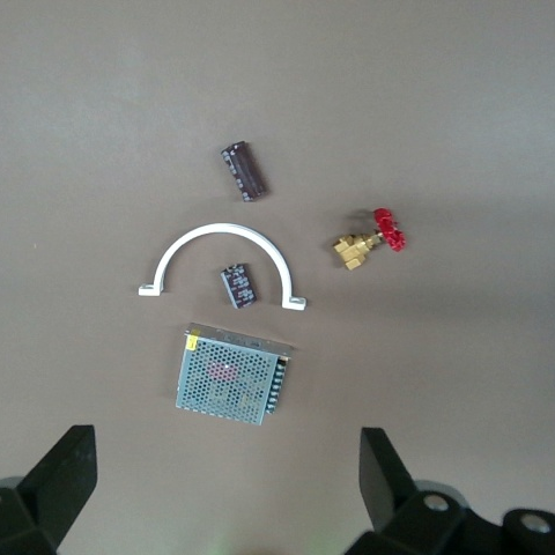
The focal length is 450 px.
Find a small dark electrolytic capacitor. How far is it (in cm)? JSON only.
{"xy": [237, 156], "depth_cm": 48.9}
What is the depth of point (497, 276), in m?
0.53
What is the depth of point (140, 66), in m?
0.49
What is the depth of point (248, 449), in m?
0.61
